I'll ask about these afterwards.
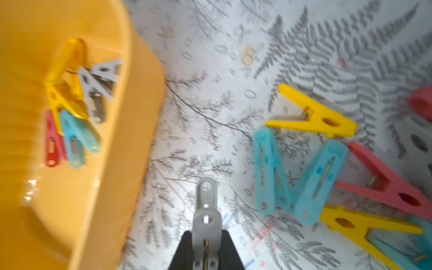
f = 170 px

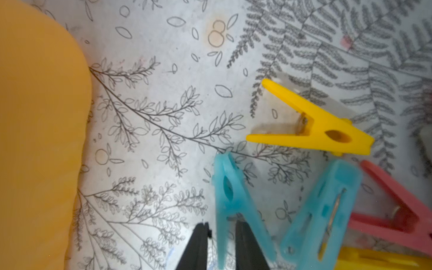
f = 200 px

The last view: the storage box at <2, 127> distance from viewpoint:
2.7 inches.
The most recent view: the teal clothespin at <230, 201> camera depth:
4.1 inches.
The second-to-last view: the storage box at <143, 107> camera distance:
4.7 inches.
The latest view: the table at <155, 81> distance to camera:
4.4 inches.
